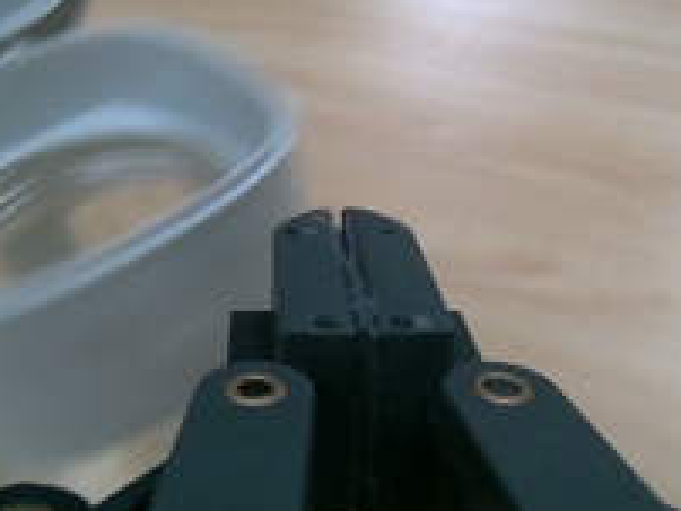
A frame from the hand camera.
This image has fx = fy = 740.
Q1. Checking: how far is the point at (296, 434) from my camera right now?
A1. Approximately 6.6 cm

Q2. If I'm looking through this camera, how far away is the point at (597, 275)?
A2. Approximately 23.2 cm

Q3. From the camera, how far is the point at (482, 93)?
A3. Approximately 31.7 cm

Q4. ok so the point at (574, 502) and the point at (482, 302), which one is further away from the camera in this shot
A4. The point at (482, 302)

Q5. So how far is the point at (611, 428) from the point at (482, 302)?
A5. Approximately 5.2 cm

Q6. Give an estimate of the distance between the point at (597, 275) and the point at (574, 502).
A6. Approximately 18.3 cm

